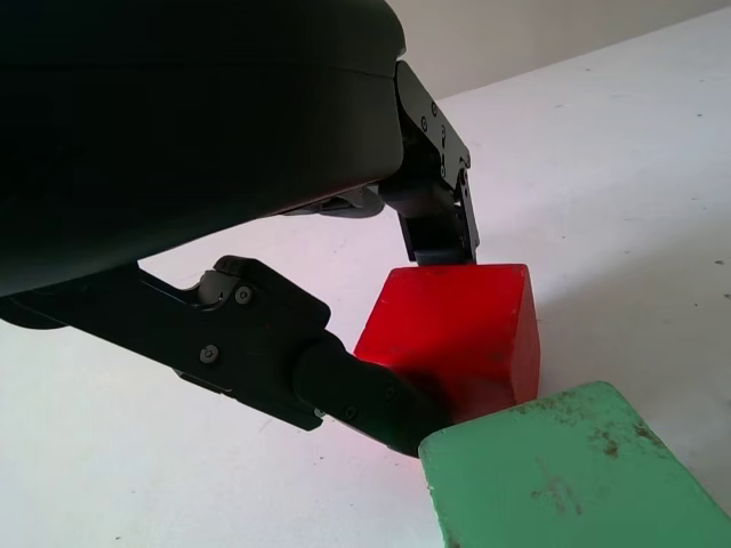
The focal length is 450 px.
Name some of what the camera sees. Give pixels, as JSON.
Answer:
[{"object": "red block", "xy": [457, 330]}]

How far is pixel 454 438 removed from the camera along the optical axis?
0.338 ft

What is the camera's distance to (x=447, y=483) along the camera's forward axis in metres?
0.10
